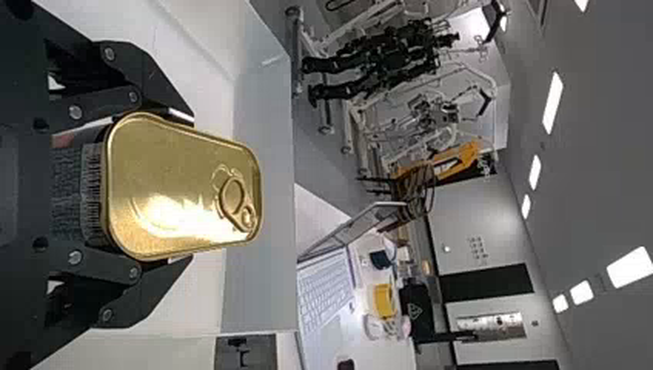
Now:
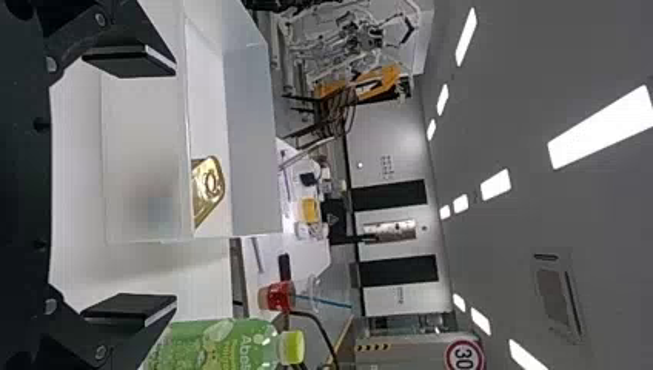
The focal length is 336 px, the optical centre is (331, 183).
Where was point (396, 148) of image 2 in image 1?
[487, 228]
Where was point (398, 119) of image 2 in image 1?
[485, 196]
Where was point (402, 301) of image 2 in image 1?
out of view
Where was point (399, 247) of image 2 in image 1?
[506, 347]
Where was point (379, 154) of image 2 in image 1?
[468, 236]
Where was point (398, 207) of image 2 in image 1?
[497, 297]
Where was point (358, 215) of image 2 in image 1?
[449, 306]
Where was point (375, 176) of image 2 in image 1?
[465, 261]
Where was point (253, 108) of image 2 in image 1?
[270, 142]
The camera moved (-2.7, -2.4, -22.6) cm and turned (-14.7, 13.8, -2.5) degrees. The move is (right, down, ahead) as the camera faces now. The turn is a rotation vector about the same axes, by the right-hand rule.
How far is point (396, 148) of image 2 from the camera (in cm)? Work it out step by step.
In image 1: (487, 228)
Lens distortion: small
Without the rotation = (487, 228) rotated by (14.7, -13.8, 2.5) degrees = (396, 145)
Shift in y = 145 - 148 = -3 px, too small to triangulate
Depth by eye ~ 755.6 cm
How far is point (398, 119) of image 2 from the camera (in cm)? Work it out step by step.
In image 1: (485, 196)
Lens distortion: small
Without the rotation = (485, 196) rotated by (14.7, -13.8, 2.5) degrees = (398, 115)
Shift in y = 115 - 119 = -4 px, too small to triangulate
Depth by eye ~ 764.8 cm
